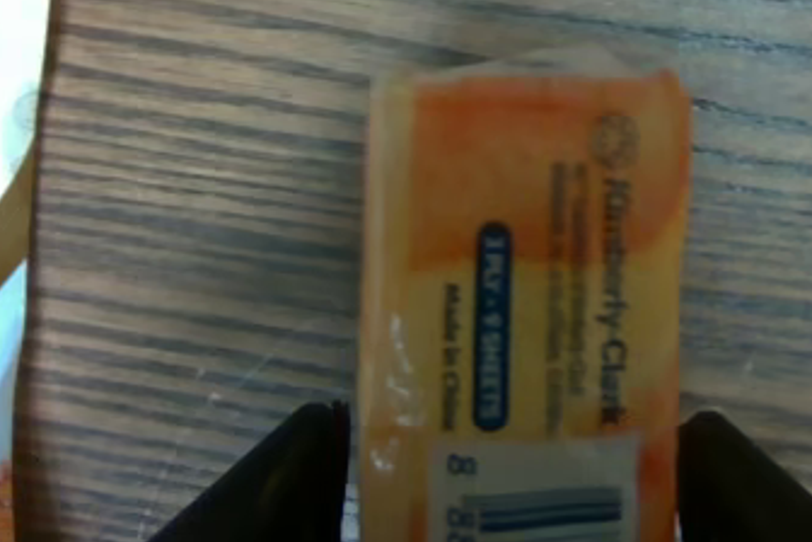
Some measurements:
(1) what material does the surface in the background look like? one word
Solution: Wood
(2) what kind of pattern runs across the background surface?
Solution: Dark streaky grain lines
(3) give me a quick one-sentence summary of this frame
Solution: A small orange and yellow Kimberly-Clark tissue pack sits between dark gripper fingers over a wood-grain surface.
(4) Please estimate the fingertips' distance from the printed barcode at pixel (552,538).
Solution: Distance from the claw tips to the printed barcode at pixel (552,538) is estimated at 2.0cm.
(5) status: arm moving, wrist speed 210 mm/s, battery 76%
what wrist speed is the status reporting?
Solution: The wrist speed is 210 mm/s.
